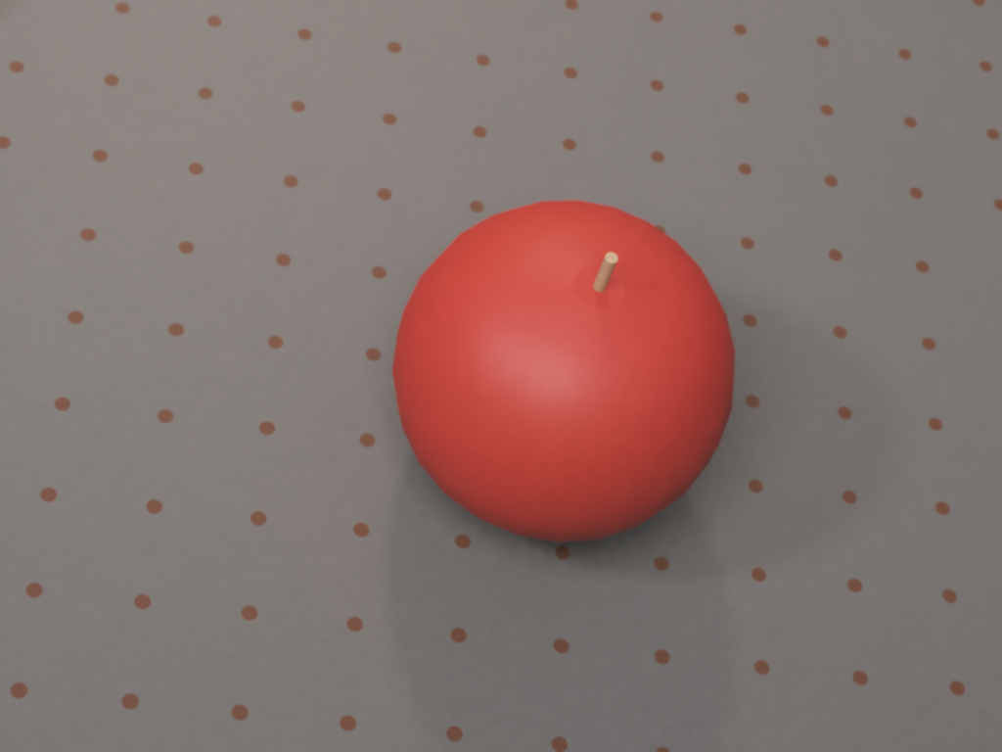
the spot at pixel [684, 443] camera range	43.2 cm
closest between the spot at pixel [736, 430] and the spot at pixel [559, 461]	The spot at pixel [559, 461]
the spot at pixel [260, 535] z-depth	45.7 cm
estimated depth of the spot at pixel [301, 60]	52.2 cm
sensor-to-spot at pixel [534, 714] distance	44.9 cm
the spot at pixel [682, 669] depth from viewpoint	46.0 cm
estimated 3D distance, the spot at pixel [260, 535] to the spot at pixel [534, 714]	6.7 cm
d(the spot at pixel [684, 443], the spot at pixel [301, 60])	15.0 cm
